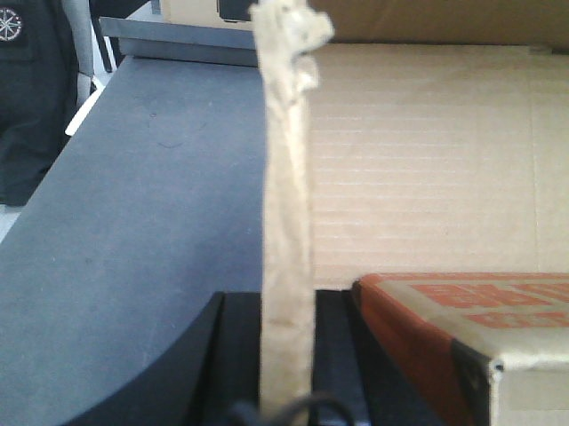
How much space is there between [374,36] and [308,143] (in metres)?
0.228

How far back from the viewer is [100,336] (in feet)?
1.600

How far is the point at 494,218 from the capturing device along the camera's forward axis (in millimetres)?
274

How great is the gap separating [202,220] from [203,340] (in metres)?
0.545

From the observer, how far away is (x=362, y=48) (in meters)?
0.285

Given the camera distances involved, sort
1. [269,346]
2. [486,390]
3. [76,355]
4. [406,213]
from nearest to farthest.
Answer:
[269,346] → [486,390] → [406,213] → [76,355]

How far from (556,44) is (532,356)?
0.831ft

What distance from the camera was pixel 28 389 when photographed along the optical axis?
0.434m

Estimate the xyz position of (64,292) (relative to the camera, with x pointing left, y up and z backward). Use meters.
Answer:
(0.245, -0.117, -0.520)

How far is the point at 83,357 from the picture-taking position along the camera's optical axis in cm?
46.6

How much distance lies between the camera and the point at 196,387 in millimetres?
70

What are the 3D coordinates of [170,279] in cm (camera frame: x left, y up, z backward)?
(13.0, -10.9, -55.5)

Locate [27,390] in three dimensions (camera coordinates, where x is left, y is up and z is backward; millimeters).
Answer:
(241, -194, -433)

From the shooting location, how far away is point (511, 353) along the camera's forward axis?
0.103 meters

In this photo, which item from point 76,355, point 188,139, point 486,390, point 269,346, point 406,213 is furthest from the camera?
point 188,139

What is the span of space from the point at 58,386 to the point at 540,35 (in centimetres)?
50.6

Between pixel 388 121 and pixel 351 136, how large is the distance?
23 mm

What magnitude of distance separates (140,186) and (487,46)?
521mm

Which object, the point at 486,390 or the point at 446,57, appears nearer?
the point at 486,390

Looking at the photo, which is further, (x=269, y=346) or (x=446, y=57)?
(x=446, y=57)

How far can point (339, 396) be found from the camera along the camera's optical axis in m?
0.074

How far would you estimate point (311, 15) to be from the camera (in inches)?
3.13

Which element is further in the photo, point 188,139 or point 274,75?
point 188,139
